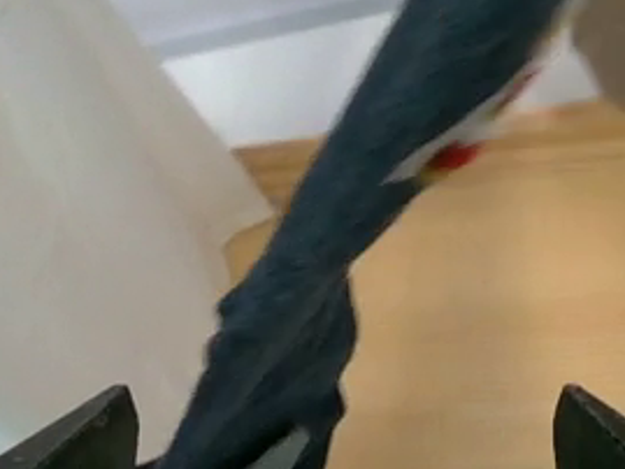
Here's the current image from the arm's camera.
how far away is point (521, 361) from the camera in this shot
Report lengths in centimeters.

approx. 48.7 centimeters

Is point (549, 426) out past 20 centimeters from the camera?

yes

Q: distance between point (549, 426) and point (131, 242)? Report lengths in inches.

approx. 9.2 inches

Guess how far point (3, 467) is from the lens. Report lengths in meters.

approx. 0.107 meters

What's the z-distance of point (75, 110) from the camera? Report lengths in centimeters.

approx. 43.6 centimeters

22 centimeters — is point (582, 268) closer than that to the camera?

no

